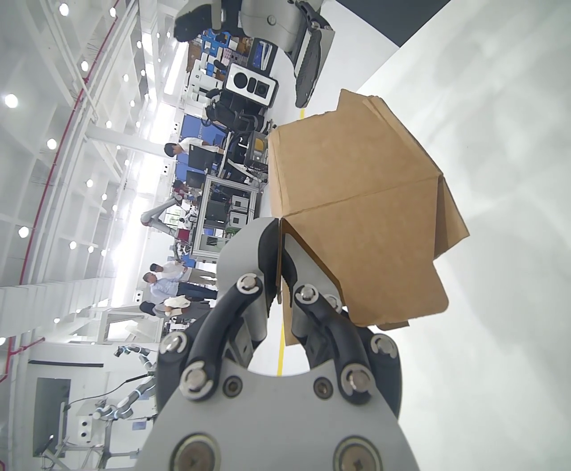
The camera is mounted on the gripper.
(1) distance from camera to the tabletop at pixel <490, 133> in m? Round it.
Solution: 0.3m
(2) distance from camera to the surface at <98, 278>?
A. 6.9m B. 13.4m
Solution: A.
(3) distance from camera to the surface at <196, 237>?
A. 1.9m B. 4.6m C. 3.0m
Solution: C.
